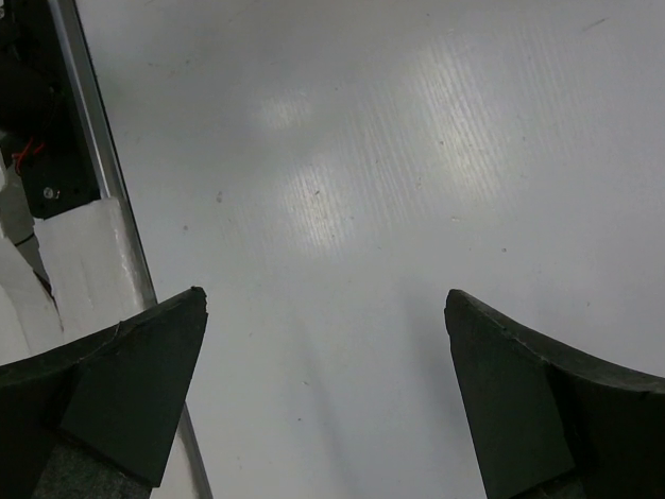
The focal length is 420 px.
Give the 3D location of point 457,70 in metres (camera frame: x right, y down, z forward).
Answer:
(0.089, -0.127, 0.293)

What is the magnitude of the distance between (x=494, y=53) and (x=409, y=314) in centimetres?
19.4

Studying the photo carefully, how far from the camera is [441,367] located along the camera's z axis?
0.299 m

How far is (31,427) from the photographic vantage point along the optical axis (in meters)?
0.068

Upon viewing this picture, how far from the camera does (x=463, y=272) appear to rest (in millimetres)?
294

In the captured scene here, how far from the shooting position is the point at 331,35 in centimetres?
31.6

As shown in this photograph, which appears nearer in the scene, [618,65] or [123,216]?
[618,65]

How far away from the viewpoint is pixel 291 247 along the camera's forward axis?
0.327 metres

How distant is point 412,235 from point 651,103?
0.175m

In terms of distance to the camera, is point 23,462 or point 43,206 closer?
point 23,462

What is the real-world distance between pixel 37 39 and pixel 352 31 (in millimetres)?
287

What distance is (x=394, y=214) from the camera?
30.6cm

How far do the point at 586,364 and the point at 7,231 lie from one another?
0.492 metres

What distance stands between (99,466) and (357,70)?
29.5 centimetres

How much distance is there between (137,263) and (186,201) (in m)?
0.072

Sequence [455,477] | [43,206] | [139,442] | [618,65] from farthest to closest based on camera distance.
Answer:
[43,206]
[455,477]
[618,65]
[139,442]

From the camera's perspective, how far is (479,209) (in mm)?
291

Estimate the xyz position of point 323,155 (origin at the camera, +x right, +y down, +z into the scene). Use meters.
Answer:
(-0.007, -0.072, 0.319)

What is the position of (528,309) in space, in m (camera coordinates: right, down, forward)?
(0.135, 0.041, 0.283)

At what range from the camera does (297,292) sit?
0.326 meters

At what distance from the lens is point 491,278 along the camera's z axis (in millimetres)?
289

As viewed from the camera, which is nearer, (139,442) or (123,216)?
(139,442)

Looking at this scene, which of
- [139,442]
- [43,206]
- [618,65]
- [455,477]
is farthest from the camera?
[43,206]
